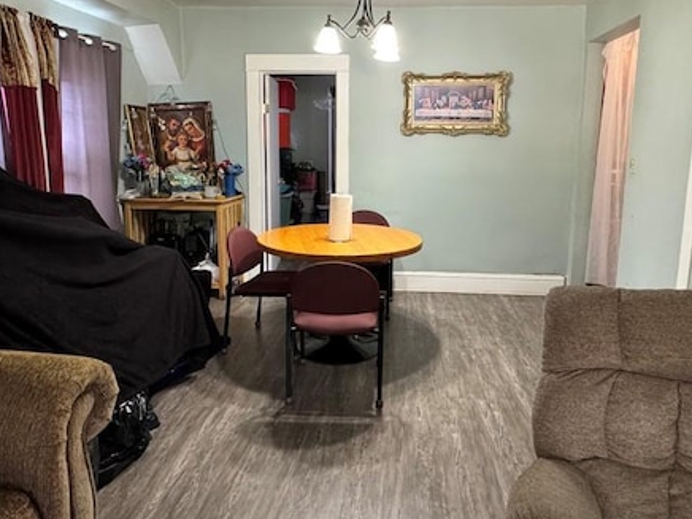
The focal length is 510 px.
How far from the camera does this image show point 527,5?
3.76 metres

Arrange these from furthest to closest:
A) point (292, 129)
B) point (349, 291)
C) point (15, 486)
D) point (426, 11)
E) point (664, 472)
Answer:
point (292, 129)
point (426, 11)
point (349, 291)
point (15, 486)
point (664, 472)

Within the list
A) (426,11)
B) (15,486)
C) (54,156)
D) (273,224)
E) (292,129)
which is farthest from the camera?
(292,129)

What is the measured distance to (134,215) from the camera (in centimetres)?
405

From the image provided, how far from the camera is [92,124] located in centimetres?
349

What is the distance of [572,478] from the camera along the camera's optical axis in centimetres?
116

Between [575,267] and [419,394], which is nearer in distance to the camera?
[419,394]

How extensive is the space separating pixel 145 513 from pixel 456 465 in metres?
1.17

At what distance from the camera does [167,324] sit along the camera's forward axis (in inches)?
109

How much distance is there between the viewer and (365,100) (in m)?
4.09

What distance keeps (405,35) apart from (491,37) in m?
0.68

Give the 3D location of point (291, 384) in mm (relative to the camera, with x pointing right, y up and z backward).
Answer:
(-269, -624, -2657)

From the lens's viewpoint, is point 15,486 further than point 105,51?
No

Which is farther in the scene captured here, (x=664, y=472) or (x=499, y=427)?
(x=499, y=427)

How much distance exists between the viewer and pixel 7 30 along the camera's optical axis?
270 cm

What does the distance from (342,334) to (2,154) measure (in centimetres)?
201

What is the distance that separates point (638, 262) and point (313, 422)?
1976 millimetres

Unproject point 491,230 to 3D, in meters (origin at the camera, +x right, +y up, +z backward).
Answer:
(1.24, 0.25, -4.24)

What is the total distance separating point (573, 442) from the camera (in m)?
1.21

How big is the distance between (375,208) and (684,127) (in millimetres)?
2439

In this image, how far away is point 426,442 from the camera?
230cm

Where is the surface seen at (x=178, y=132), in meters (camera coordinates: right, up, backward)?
(-1.37, 1.05, -4.21)

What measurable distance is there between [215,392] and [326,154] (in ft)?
17.6
